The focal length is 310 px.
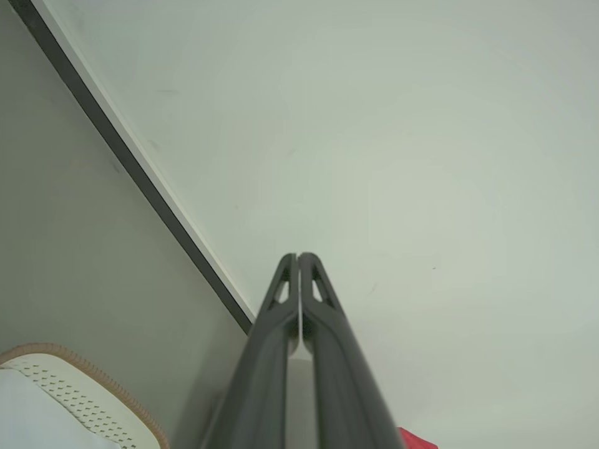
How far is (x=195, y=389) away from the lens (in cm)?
69.3

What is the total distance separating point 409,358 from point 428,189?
0.582 meters

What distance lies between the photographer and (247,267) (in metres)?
0.830

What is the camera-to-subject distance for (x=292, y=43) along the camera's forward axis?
1.828 feet

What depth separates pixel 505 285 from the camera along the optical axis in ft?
2.581

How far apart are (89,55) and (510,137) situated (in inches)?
33.36

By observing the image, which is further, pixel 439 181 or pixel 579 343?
pixel 579 343

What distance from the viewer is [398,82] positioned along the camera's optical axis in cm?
57.4

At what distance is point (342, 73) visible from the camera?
0.575m

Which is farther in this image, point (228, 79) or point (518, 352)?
point (518, 352)

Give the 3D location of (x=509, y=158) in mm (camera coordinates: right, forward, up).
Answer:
(428, 626, 135)

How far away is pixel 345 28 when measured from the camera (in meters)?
0.539

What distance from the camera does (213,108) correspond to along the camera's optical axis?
625mm

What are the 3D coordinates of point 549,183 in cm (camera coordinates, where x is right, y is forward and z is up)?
(53.0, 64.5, 8.7)

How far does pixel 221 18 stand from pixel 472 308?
2.982 feet

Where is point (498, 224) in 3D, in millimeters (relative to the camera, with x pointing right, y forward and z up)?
(456, 701, 0)

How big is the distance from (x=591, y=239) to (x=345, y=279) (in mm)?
584

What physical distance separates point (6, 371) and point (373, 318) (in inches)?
31.36

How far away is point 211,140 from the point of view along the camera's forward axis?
2.165 ft

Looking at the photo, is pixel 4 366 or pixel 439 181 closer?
pixel 4 366

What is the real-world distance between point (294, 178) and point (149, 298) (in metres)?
0.419

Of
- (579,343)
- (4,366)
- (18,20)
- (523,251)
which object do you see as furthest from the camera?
(579,343)

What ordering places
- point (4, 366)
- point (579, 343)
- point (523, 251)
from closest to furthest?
point (4, 366) → point (523, 251) → point (579, 343)
